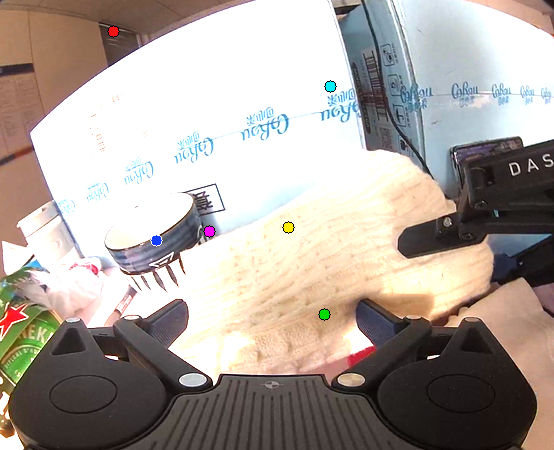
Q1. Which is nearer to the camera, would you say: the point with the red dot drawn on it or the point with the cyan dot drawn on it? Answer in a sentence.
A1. Between the point with the cyan dot drawn on it and the point with the red dot drawn on it, the nearer to the camera turns out to be the point with the cyan dot drawn on it.

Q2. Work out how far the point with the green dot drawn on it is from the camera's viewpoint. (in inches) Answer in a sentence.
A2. In camera coordinates, the point with the green dot drawn on it has a depth of 6 in.

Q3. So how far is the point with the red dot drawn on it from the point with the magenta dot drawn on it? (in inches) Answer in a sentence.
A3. The point with the magenta dot drawn on it lies at a distance from the point with the red dot drawn on it of about 142 in.

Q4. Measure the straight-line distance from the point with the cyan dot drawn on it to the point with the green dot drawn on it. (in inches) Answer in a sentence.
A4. Measured in 3D, the distance from the point with the cyan dot drawn on it to the point with the green dot drawn on it is 8 in.

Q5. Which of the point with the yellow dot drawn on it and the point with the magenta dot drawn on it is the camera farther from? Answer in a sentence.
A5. Of the point with the yellow dot drawn on it and the point with the magenta dot drawn on it, the one sitting further away is the point with the magenta dot drawn on it.

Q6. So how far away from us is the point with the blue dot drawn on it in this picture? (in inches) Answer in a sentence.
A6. The z-distance from the camera to the point with the blue dot drawn on it is 9 in.

